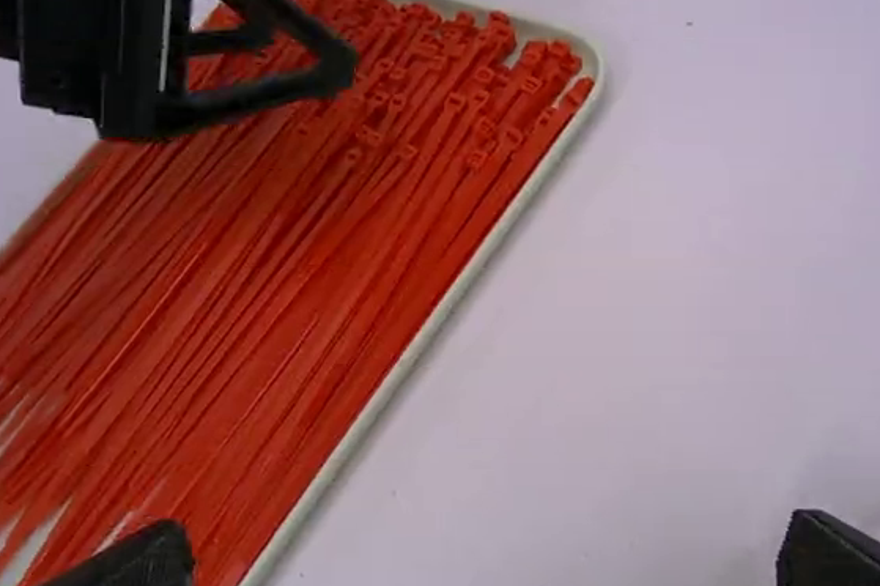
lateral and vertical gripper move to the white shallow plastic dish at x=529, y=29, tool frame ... Right 2 centimetres; up 7 centimetres.
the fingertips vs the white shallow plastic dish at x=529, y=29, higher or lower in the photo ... Lower.
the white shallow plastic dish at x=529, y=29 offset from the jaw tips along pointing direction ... 27 centimetres.
